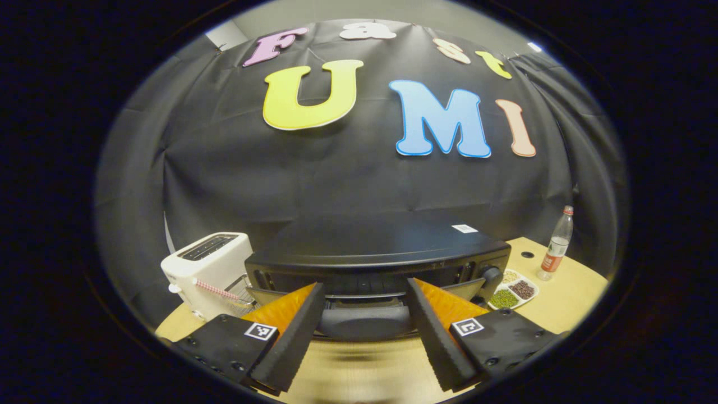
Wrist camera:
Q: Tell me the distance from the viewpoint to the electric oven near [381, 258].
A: About 18.5 cm.
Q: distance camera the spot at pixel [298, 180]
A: About 47.8 cm.
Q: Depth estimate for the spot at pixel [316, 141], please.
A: About 45.8 cm.
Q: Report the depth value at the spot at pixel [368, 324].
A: About 11.4 cm.
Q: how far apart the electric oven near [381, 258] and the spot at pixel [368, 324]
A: About 8.5 cm.
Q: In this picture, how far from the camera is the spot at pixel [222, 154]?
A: About 44.6 cm.
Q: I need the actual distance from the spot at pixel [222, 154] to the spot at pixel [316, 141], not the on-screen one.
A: About 33.1 cm.
